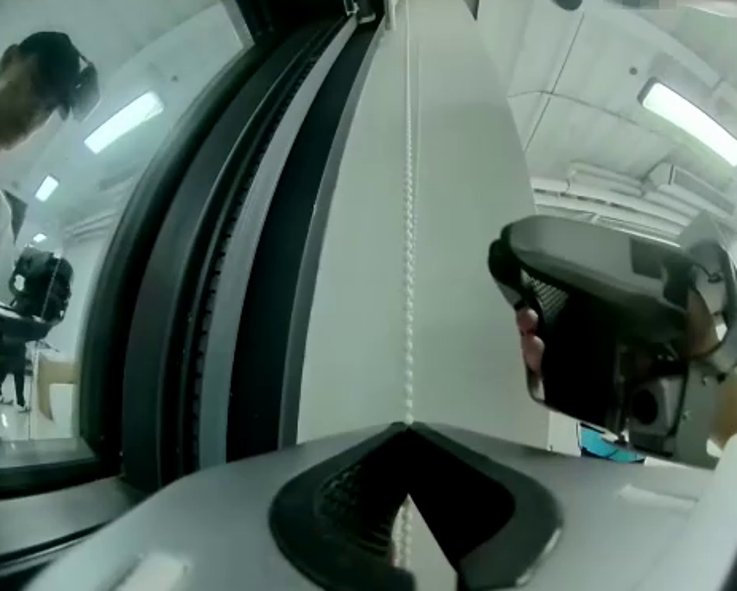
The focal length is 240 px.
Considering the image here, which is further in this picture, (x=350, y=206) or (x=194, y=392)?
(x=350, y=206)

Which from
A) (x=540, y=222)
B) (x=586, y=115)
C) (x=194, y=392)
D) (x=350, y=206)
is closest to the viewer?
(x=540, y=222)

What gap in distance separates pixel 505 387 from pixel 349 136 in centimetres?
34.7

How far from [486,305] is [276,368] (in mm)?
188

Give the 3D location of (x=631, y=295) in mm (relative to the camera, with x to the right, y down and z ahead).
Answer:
(110, -2, 66)

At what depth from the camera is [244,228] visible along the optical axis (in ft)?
0.612

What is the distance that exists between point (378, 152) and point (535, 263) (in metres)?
0.257

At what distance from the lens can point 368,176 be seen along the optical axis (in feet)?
0.873

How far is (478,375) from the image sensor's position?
0.185 meters

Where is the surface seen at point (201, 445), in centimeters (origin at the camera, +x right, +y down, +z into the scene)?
(-12.1, 10.2, 13.8)

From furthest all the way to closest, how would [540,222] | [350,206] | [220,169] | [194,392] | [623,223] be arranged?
[623,223], [350,206], [220,169], [194,392], [540,222]

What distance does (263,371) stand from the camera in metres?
0.186

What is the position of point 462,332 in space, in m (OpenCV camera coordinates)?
(0.082, 0.032, 0.198)

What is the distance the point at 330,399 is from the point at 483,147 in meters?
0.331

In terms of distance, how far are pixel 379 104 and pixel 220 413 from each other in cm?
41.7

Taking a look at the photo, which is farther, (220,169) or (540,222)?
(220,169)

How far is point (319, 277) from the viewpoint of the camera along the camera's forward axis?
239 millimetres

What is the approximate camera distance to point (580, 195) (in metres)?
1.431

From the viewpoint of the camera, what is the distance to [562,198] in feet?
5.086

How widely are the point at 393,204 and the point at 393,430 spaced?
0.220 metres

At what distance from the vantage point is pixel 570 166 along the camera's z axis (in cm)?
151.9

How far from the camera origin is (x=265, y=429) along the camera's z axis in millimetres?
174
